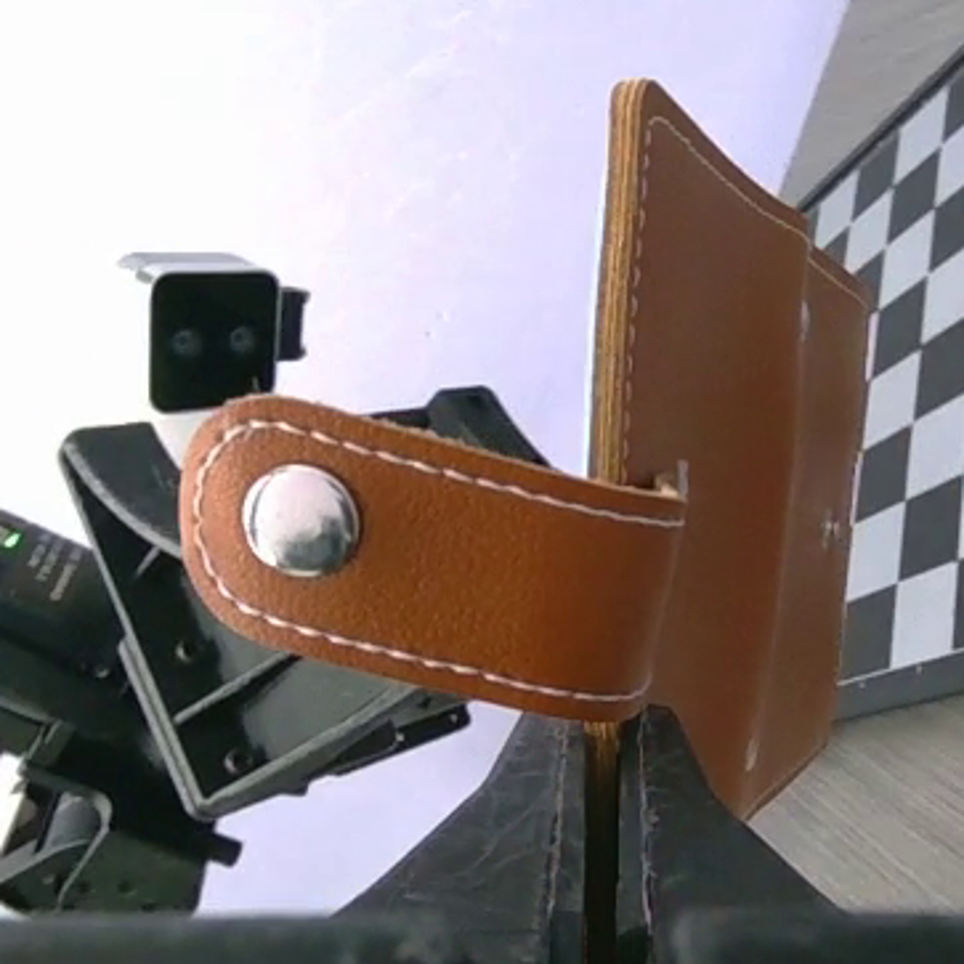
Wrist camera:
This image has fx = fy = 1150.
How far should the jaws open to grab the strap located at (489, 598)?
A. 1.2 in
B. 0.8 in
B
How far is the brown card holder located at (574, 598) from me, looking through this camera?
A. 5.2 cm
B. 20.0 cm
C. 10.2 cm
C
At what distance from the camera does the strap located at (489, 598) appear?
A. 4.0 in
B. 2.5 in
A
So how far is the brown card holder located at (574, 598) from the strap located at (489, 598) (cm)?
0.7 cm.
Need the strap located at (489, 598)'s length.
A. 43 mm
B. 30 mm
A
